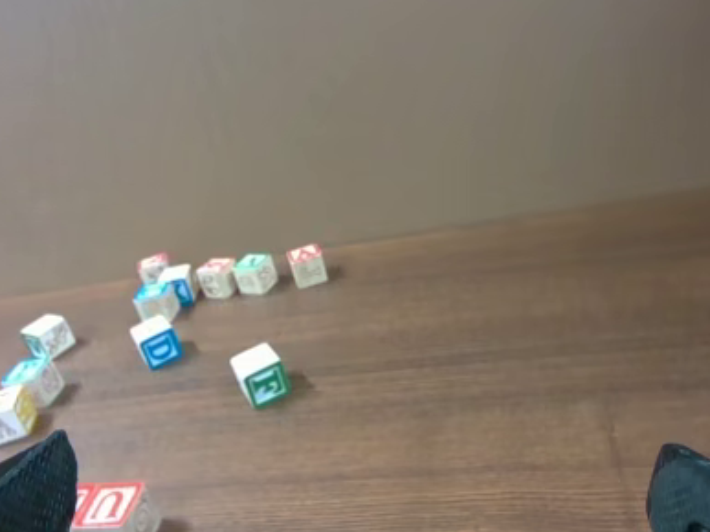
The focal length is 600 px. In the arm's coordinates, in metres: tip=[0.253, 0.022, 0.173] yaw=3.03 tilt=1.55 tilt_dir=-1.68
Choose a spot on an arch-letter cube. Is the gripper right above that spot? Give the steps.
Arch-letter cube: at (4, 413)
Going straight down, the gripper lands: below the image
Error right in the image ~ -0.305 m
Error up in the image ~ 0.272 m
Image right, in the arm's axes = (cos(yaw), sin(yaw)) = (cos(3.03), sin(3.03)) = (-0.994, 0.111)
Image up, in the arm's axes = (-sin(yaw), cos(yaw)) = (-0.111, -0.994)
Move = error right * image right + error up * image up = -0.305 * (-0.994, 0.111) + 0.272 * (-0.111, -0.994) = (0.273, -0.304) m
Goal = tip + move = (0.253, 0.022) + (0.273, -0.304) = (0.526, -0.282) m
Length of the move = sqrt(0.273**2 + (-0.304)**2) = 0.409 m
Lined up (within 0.02 m)? 0.409 >= 0.02, so no
